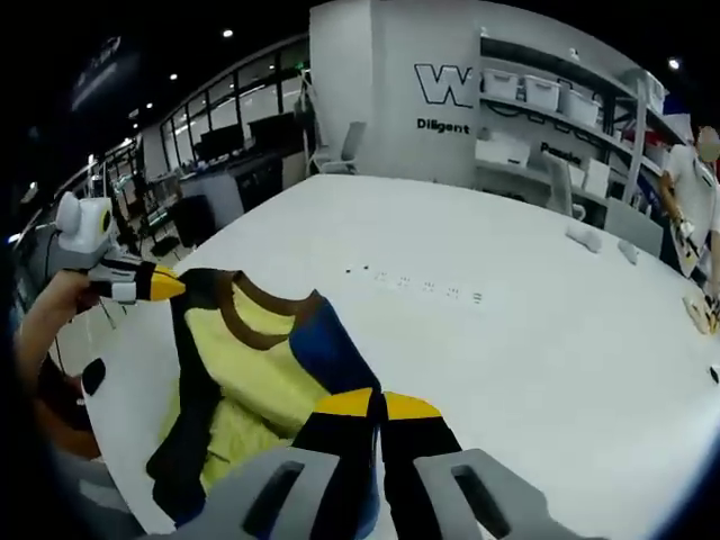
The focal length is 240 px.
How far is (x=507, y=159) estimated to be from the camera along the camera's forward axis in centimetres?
147.8

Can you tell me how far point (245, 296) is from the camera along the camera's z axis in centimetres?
23.9

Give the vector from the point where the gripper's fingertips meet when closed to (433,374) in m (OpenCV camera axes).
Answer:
(0.062, 0.056, 0.139)

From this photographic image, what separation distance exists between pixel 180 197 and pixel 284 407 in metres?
3.041

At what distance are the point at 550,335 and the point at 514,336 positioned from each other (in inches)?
2.80

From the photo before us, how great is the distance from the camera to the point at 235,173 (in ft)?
5.335

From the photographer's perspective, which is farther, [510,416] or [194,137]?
[194,137]

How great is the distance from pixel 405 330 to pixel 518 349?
0.546 ft

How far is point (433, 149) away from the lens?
2.094 metres

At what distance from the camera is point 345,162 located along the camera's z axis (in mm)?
1899

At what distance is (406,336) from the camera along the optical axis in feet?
1.024

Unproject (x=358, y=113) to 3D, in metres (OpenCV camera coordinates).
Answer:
(-0.141, -1.601, 1.836)

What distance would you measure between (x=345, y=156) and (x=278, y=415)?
2.151m

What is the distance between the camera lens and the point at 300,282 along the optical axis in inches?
15.91

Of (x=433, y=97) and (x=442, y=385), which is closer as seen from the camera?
(x=442, y=385)

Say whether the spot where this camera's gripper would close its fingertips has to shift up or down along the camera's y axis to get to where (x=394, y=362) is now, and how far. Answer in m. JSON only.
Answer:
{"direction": "down", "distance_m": 0.045}

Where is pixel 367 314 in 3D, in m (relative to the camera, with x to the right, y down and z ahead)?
(-0.008, 0.048, 0.345)

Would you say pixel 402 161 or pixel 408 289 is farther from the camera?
pixel 402 161

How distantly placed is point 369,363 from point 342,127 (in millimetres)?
2333

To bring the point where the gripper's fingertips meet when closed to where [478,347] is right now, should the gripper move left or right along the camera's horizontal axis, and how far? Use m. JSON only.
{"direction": "right", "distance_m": 0.131}

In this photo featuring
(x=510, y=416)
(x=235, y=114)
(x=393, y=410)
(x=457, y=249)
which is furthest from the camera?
(x=235, y=114)

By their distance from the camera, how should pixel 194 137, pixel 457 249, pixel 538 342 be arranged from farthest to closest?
1. pixel 194 137
2. pixel 457 249
3. pixel 538 342

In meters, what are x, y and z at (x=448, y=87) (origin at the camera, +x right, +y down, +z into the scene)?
(0.723, -1.878, 1.630)

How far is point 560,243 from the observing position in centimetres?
50.0

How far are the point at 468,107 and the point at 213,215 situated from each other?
2.761 meters

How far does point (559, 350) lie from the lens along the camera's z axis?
0.266 m

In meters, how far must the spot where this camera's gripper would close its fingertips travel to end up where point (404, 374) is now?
0.154
